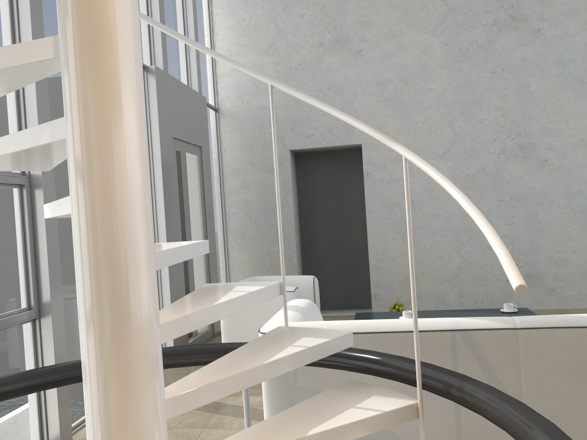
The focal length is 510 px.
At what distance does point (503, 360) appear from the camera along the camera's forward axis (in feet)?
8.02

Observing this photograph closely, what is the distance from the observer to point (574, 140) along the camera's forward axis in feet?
19.1

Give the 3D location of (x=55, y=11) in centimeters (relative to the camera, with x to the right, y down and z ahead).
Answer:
(-156, -137, 334)

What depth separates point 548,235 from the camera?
19.3 ft

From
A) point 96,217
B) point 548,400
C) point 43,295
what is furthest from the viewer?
point 43,295

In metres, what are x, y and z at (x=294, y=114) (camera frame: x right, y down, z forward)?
(0.01, -1.32, 6.36)

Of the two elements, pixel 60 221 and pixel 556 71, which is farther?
pixel 556 71

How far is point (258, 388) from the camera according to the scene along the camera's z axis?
12.6 feet

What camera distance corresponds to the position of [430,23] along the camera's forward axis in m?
6.05

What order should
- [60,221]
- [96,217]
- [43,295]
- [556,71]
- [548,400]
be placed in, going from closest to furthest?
[96,217] < [548,400] < [43,295] < [60,221] < [556,71]

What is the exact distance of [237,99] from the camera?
21.3 ft

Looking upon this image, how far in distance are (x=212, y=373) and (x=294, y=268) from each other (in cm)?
479

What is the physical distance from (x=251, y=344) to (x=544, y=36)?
219 inches

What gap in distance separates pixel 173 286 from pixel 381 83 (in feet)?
11.4

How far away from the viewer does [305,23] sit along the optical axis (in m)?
6.31

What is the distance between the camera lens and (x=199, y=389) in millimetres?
1502

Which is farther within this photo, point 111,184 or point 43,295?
point 43,295

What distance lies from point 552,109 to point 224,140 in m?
3.93

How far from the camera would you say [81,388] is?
3.37 meters

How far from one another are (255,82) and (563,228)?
4.07 metres

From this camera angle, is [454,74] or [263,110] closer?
[454,74]

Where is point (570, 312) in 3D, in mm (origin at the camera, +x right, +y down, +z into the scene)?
(3085, 1031, 5659)

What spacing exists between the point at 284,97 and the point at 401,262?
251 centimetres
